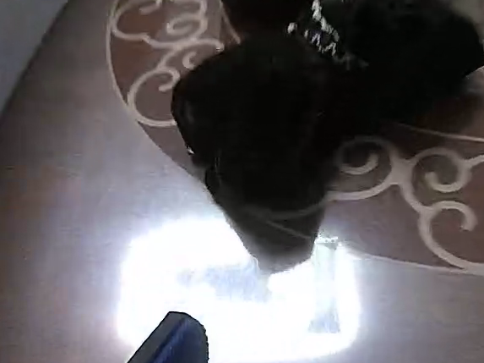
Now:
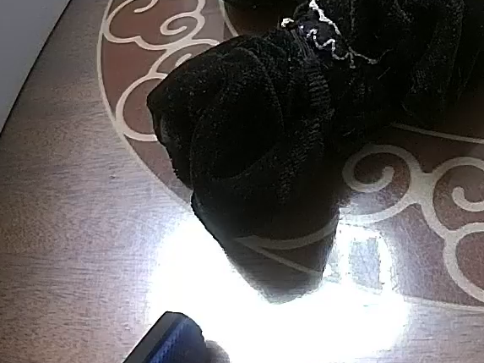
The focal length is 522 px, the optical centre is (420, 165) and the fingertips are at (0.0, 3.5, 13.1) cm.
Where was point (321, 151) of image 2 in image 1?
[318, 139]
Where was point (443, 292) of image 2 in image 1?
[418, 255]
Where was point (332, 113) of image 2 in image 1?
[330, 105]
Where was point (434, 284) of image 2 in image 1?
[411, 249]
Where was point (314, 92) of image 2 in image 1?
[316, 89]
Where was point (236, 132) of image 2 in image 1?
[254, 116]
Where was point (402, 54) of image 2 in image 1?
[390, 60]
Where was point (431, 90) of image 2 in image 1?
[412, 91]
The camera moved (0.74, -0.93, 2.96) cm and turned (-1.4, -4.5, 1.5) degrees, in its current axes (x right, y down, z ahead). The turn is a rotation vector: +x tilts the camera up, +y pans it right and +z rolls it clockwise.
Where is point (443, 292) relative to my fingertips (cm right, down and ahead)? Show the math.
In image 1: (418, 255)
Lens distortion: small
Corrected for the turn = (418, 255) rotated by (1.4, 4.5, -1.5) degrees = (461, 242)
Shift in y = 242 - 292 = -50 px
Pixels from centre = 242 - 165 = 77 px
Depth = (focal length · move down - pixels from centre · move ahead) / shift = (522 · (-0.93) - 77 · 2.96) / (-50) = (-485.46 - 227.92) / (-50) = -713.38 / (-50) = 14.3 cm
Right of the camera = (x - centre x) · depth / focal length = (443 - 420) · 14.3 / 522 = 0.6 cm
Down from the camera = (y - centre y) · depth / focal length = (292 - 165) · 14.3 / 522 = 3.5 cm
Offset = (right, down, depth) - fingertips = (0.6, 3.5, 14.3) - (0.0, 3.5, 13.1) = (0.6, 0.0, 1.2) cm
Between the fingers? maybe
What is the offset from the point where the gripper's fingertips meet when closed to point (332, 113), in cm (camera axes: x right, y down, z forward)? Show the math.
In image 1: (330, 105)
Lens distortion: small
Corrected for the turn = (330, 105) rotated by (1.4, 4.5, -1.5) degrees = (370, 95)
Shift in x = 370 - 332 = 38 px
Pixels from centre = 370 - 420 = -50 px
Depth = (focal length · move right - pixels from centre · move ahead) / shift = (522 · 0.74 - (-50) · 2.96) / 38 = (386.28 - (-148)) / 38 = 534.28 / 38 = 14.1 cm
Right of the camera = (x - centre x) · depth / focal length = (332 - 420) · 14.1 / 522 = -2.4 cm
Down from the camera = (y - centre y) · depth / focal length = (113 - 165) · 14.1 / 522 = -1.4 cm
Offset = (right, down, depth) - fingertips = (-2.4, -1.4, 14.1) - (0.0, 3.5, 13.1) = (-2.4, -4.9, 1.0) cm
Between the fingers? no
